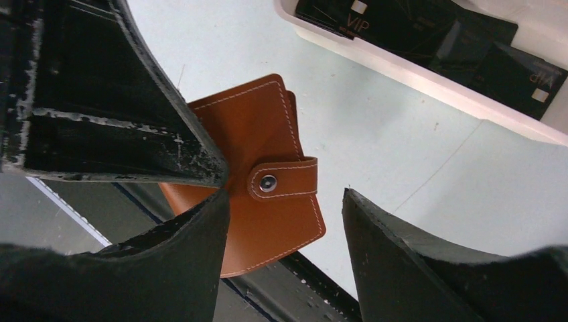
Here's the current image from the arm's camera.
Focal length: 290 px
What is the lateral distance, with direction, from the gripper tips to the white tray near column 539, row 16, in inches? 7.9 right
Would the gripper still be short of the white tray near column 539, row 16 after advancing 8 in in the direction it points? No.
